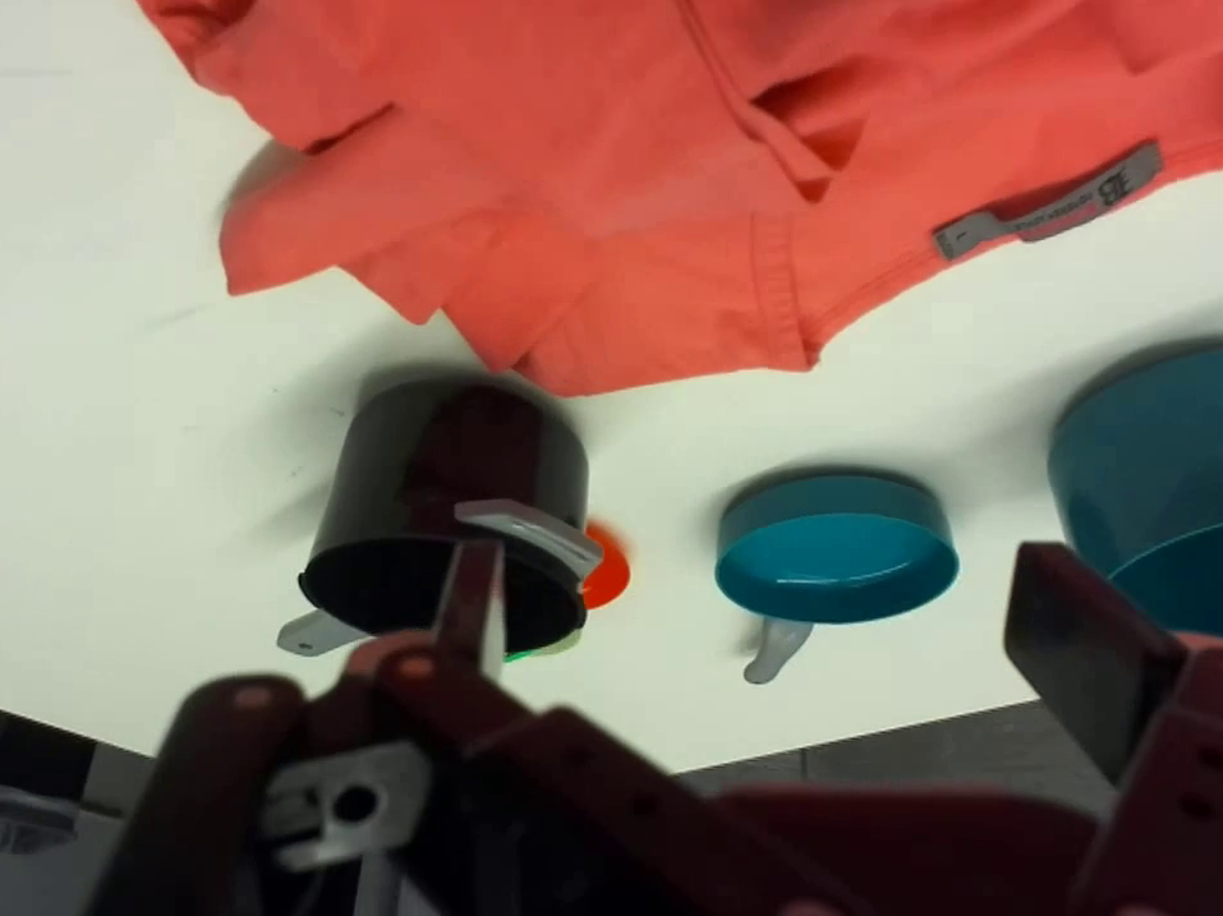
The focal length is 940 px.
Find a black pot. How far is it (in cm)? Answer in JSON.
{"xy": [460, 470], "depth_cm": 36.9}
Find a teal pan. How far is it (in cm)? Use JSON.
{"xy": [831, 558], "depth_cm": 51.4}
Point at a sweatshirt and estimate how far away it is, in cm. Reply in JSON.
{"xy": [578, 176], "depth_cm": 29.4}
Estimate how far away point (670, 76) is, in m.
0.27
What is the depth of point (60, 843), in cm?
251.6
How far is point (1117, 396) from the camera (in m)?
0.38
